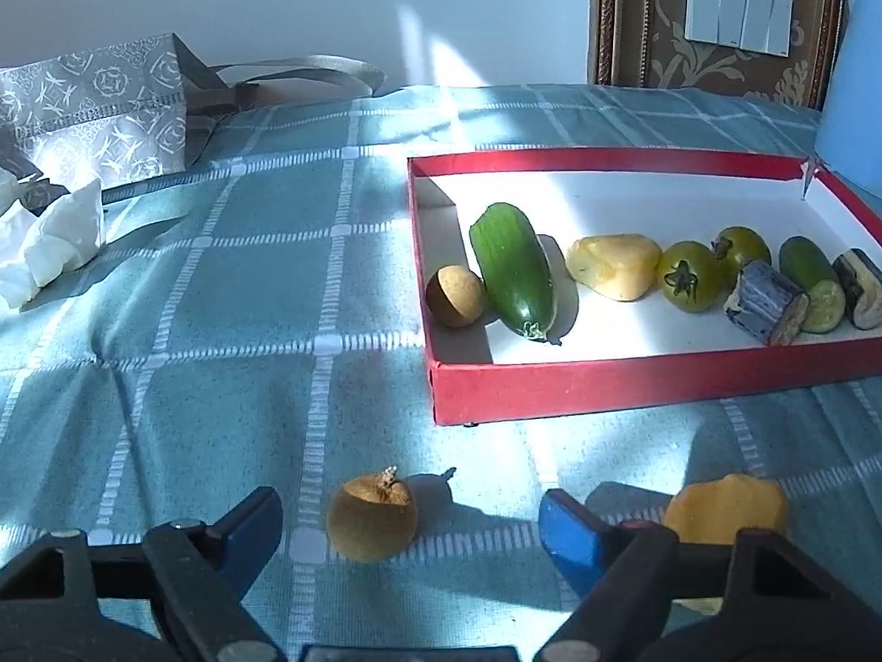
Query: To slide the small brown fruit at (372, 519) away from the pale blue plastic kettle, which way do I push it, left or right, from the camera's view?
Result: left
Query: If a detector's box slid from the small brown fruit at (372, 519) onto the pale blue plastic kettle by mistake, did it slide left or right?
Result: right
Query: Moving straight at a fixed speed, which of the small brown fruit at (372, 519) or the pale blue plastic kettle would take the camera fewer seconds to touch?
Result: the small brown fruit
Query: If the small brown fruit at (372, 519) is ranked as more distant from the camera than the pale blue plastic kettle, is that ranking correct or wrong?
Result: wrong
Query: If the robot collected items in top-down order as shown in the photo, which of the pale blue plastic kettle or the small brown fruit at (372, 519) would be collected earlier?
Result: the pale blue plastic kettle
Query: Reading the photo row by row from the top, which of the small brown fruit at (372, 519) or the pale blue plastic kettle would you reach first?
Result: the pale blue plastic kettle
